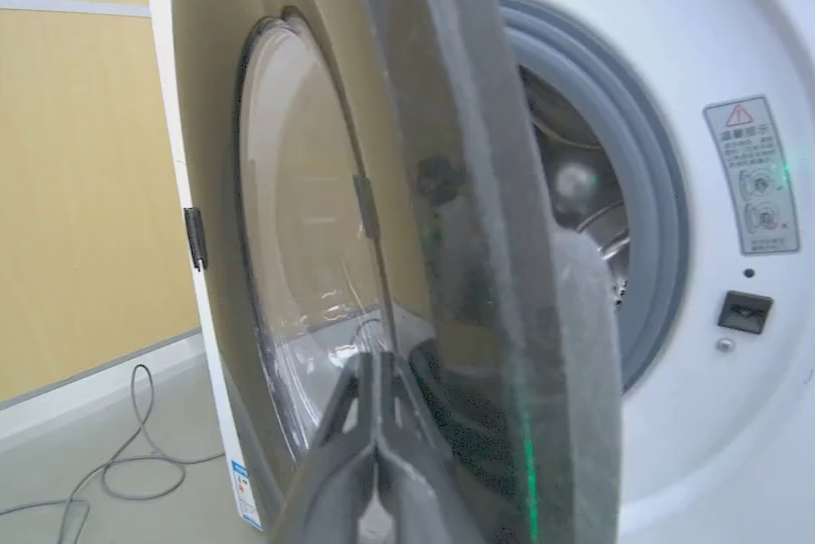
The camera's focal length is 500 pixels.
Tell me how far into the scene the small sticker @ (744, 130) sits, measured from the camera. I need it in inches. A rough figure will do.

approximately 10 in

